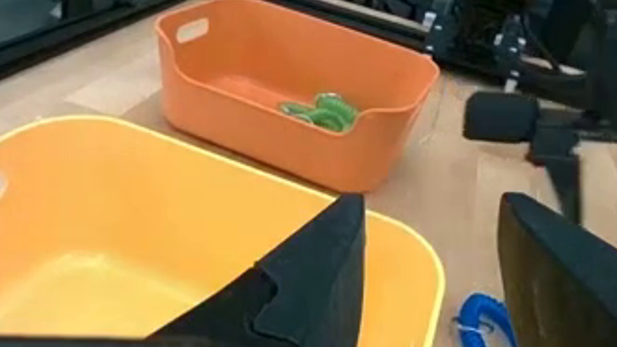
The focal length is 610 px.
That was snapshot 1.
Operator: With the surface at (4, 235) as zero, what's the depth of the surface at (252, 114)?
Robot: approximately 13.8 centimeters
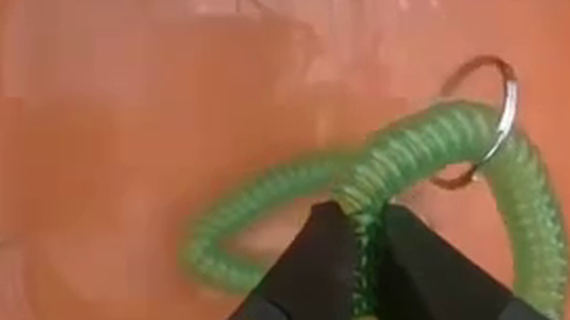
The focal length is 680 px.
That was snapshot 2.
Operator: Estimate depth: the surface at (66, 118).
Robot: approximately 16.8 centimeters
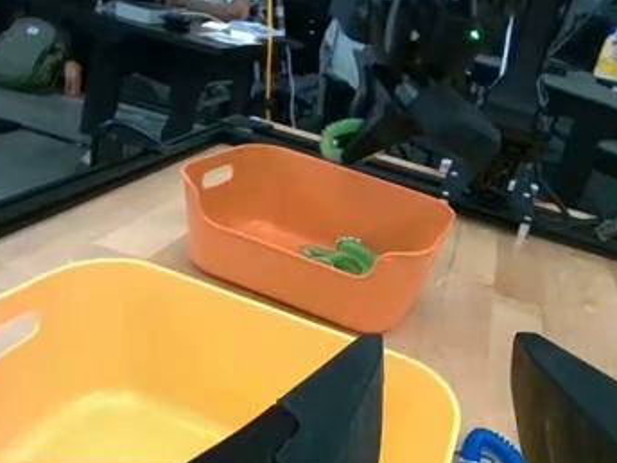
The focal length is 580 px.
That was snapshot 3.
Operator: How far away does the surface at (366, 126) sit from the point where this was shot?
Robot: approximately 45.4 centimeters
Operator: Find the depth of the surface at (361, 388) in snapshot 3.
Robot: approximately 7.8 centimeters
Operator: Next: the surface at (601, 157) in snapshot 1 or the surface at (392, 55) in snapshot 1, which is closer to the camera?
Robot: the surface at (392, 55) in snapshot 1
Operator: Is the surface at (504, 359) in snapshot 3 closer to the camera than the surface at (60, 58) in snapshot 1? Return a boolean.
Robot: true
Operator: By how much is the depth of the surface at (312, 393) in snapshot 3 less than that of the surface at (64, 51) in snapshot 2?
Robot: 8.9 centimeters
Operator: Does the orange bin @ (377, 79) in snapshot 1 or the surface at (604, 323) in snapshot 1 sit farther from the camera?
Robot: the orange bin @ (377, 79) in snapshot 1
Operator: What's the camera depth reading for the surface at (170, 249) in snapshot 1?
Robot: approximately 32.4 centimeters
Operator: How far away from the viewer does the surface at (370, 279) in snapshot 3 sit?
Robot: approximately 41.4 centimeters
